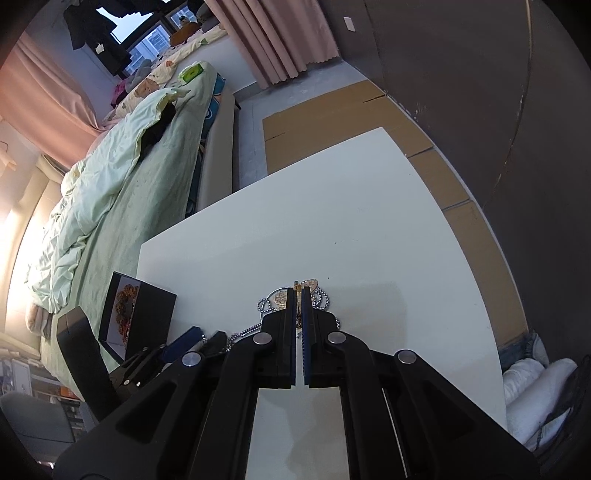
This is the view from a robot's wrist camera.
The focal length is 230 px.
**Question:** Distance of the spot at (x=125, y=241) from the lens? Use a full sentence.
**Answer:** Looking through the camera, the spot at (x=125, y=241) is about 40.9 cm away.

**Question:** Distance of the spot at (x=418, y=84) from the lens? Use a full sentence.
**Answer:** Looking through the camera, the spot at (x=418, y=84) is about 59.0 cm away.

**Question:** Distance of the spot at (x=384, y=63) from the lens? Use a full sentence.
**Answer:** Looking through the camera, the spot at (x=384, y=63) is about 74.1 cm away.

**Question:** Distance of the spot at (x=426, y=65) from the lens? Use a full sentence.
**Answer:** Looking through the camera, the spot at (x=426, y=65) is about 47.6 cm away.

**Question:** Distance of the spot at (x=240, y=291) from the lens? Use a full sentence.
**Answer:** Looking through the camera, the spot at (x=240, y=291) is about 23.4 cm away.

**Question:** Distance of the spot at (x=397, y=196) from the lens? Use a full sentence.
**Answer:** Looking through the camera, the spot at (x=397, y=196) is about 20.5 cm away.

